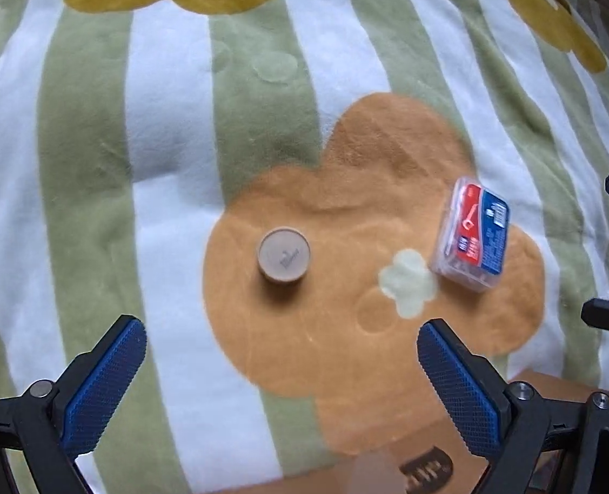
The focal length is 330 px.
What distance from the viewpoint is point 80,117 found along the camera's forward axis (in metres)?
0.193

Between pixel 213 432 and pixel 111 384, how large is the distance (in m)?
0.140

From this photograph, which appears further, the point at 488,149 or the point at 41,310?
the point at 488,149

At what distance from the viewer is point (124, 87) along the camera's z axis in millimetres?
200

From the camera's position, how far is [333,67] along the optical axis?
0.234 metres

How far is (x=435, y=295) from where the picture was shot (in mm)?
232

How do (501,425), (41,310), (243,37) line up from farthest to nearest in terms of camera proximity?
(243,37) → (41,310) → (501,425)

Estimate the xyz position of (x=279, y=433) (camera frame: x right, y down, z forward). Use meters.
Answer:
(-0.015, 0.125, 0.198)

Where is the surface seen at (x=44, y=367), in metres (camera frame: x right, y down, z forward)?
(-0.180, 0.088, 0.171)

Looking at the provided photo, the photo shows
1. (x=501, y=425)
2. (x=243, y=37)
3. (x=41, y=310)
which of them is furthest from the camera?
(x=243, y=37)

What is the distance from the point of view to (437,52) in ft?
0.854

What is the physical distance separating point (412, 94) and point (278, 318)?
20.3 cm

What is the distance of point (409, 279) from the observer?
23.0 cm

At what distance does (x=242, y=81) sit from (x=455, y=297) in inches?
8.80

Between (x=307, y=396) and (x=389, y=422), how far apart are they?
0.210 feet

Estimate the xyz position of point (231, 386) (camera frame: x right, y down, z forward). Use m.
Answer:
(-0.046, 0.090, 0.198)

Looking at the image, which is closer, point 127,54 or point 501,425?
point 501,425

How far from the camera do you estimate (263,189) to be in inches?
8.73

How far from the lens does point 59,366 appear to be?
174 millimetres

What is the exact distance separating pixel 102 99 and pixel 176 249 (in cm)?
12.9

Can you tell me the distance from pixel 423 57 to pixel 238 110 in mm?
177

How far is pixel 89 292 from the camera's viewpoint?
185 millimetres

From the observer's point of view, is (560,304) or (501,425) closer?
(501,425)
